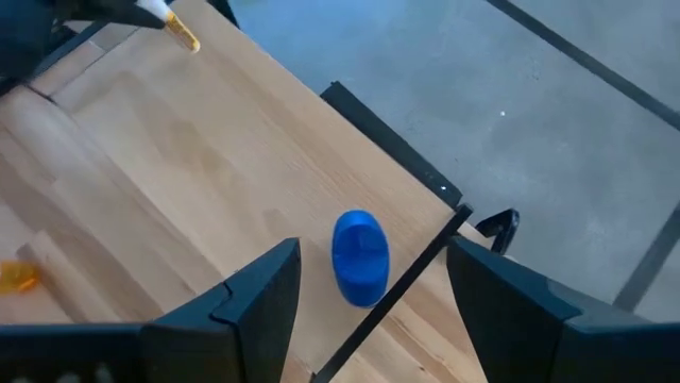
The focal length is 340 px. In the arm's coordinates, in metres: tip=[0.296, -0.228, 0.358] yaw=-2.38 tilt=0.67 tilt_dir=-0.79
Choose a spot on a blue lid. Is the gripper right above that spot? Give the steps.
Blue lid: at (359, 250)
Spot straight below the gripper: (364, 279)
Gap right in the picture ~ -0.003 m
Gap up in the picture ~ 0.019 m
Picture right, in the arm's axes = (cos(yaw), sin(yaw)) = (cos(-2.38), sin(-2.38)) = (-0.724, -0.690)
Picture up, in the arm's axes = (-sin(yaw), cos(yaw)) = (0.690, -0.724)
Move = gap right * picture right + gap up * picture up = -0.003 * (-0.724, -0.690) + 0.019 * (0.690, -0.724) = (0.015, -0.012) m
Goal = tip + move = (0.296, -0.228) + (0.015, -0.012) = (0.311, -0.240) m
Length of the move = sqrt(0.015**2 + (-0.012)**2) = 0.019 m
Lined up (within 0.02 m)? 0.019 < 0.02, so yes
